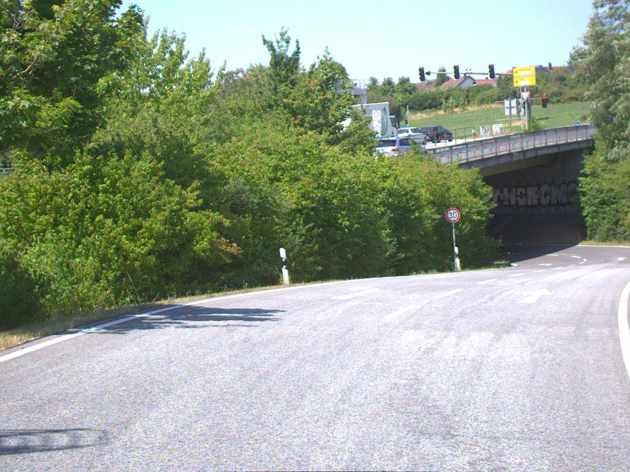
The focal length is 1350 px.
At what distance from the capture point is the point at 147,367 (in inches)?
489

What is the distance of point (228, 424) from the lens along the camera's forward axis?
9.26 meters

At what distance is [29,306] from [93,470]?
12224mm

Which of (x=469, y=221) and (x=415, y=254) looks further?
(x=469, y=221)

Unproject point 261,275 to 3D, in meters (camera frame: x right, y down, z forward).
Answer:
(-1.18, 0.86, 29.70)

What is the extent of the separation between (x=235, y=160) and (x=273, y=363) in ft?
60.1

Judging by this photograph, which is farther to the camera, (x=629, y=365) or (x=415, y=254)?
(x=415, y=254)

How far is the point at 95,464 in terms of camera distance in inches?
312

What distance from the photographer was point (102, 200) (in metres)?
25.4

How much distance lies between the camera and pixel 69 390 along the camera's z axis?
10827mm

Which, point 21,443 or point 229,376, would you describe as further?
point 229,376

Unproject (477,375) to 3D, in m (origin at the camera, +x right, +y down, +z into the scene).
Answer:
(1.48, 1.27, 12.33)

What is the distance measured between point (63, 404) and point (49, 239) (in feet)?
44.8

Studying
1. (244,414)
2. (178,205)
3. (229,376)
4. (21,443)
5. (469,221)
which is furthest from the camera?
(469,221)

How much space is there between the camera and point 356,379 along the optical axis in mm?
11914

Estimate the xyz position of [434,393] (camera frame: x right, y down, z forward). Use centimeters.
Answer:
(98, 129, 1107)

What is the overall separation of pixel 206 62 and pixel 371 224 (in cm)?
678

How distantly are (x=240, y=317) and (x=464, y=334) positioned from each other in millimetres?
3231

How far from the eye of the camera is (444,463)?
8032 mm

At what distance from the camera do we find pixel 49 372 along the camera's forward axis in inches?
469

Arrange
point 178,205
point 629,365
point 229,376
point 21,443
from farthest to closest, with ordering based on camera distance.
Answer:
point 178,205
point 629,365
point 229,376
point 21,443

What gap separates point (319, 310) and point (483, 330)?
11.3 ft

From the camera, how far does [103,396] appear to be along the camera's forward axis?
10533 mm
